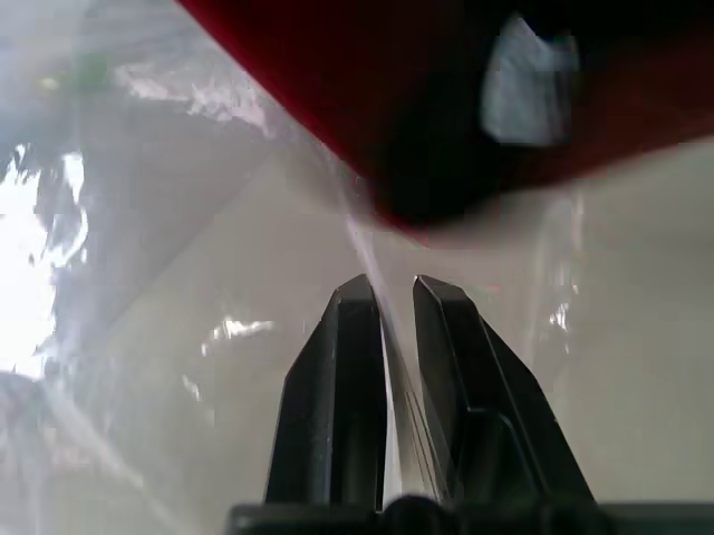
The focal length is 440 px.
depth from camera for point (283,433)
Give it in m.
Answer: 0.062 m
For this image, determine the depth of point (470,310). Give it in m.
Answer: 0.077 m
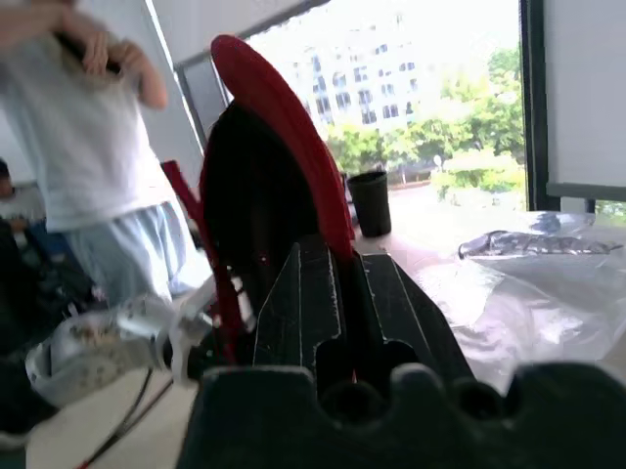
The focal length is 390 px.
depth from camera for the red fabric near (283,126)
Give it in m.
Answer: 0.117 m
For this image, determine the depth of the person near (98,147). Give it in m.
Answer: 0.979 m
